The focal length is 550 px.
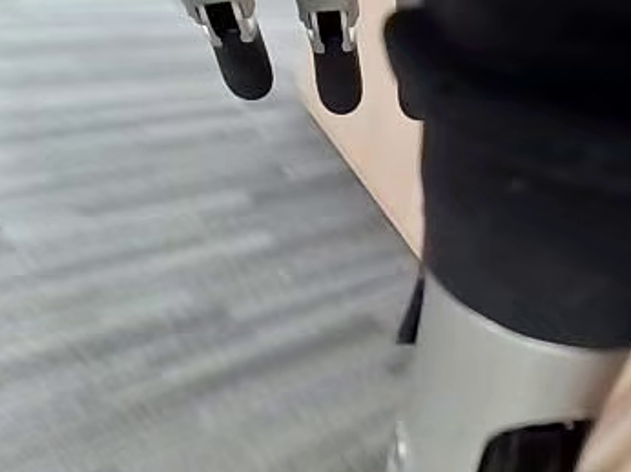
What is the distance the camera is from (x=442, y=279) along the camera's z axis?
105mm

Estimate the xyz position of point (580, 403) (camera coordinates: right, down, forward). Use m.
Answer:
(0.058, 0.037, 0.115)

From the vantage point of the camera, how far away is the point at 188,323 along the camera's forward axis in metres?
0.78

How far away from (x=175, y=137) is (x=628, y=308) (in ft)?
3.47

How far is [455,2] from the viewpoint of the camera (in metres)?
0.07

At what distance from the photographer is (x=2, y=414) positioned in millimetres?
685

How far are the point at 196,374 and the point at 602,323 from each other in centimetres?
67.8

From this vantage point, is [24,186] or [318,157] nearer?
[24,186]

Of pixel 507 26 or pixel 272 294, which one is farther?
pixel 272 294

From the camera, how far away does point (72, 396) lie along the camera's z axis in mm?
703

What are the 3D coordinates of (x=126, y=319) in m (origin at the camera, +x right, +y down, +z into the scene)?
(-0.238, 0.106, 0.781)

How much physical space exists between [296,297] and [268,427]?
0.642 ft

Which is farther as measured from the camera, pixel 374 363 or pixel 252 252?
pixel 252 252

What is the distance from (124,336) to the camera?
76.4cm

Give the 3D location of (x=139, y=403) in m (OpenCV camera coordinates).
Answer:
(-0.197, 0.192, 0.699)

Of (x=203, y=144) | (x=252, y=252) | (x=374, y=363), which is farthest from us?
(x=203, y=144)

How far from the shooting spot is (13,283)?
2.671 ft

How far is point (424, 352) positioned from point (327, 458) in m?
0.58

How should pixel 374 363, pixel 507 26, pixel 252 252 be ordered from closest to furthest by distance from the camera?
pixel 507 26 → pixel 374 363 → pixel 252 252

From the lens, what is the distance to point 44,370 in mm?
725

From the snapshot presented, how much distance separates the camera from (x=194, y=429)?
67.8cm

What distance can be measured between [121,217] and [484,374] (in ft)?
2.86

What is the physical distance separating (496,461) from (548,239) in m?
0.18
